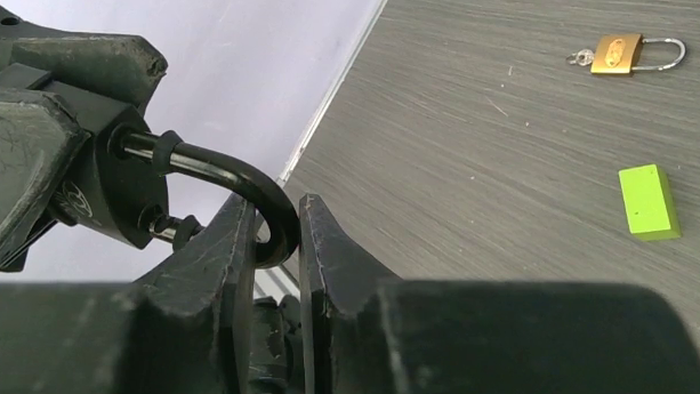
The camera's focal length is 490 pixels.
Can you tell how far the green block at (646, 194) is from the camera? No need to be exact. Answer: 354 mm, roughly.
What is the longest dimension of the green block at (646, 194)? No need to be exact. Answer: Roughly 53 mm at its longest.
